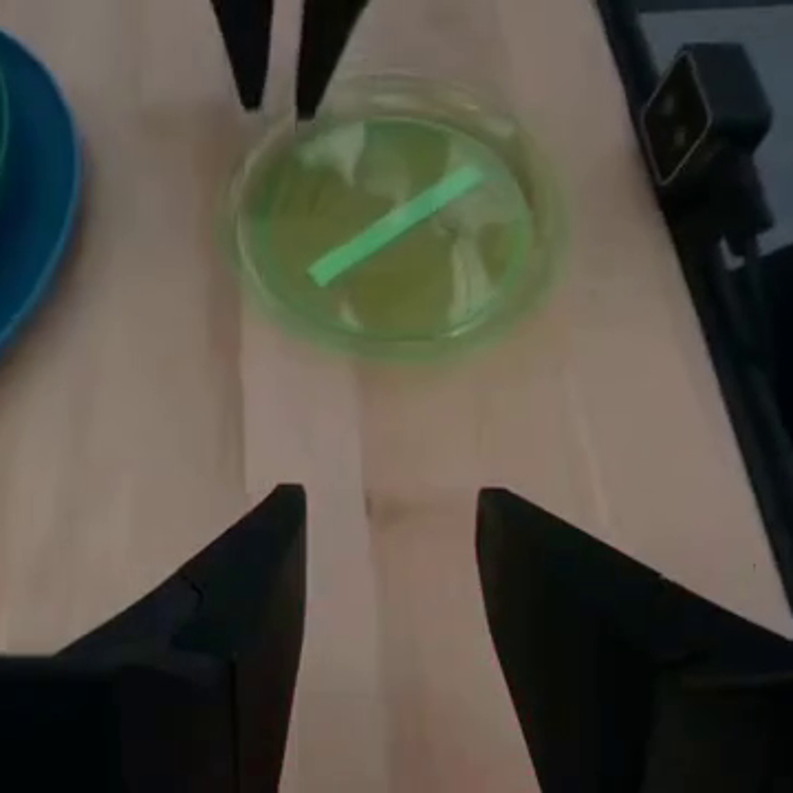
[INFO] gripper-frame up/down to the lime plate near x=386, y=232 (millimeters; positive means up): 17
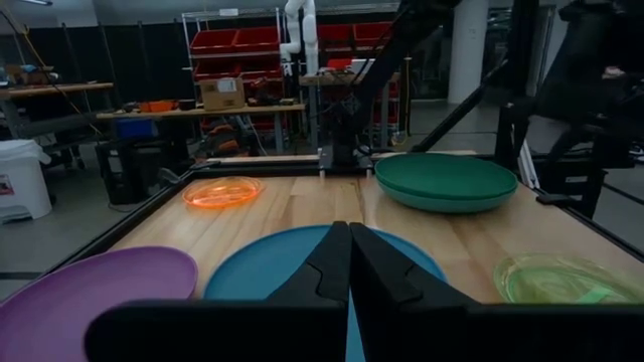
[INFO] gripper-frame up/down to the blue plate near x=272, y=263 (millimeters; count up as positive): -179
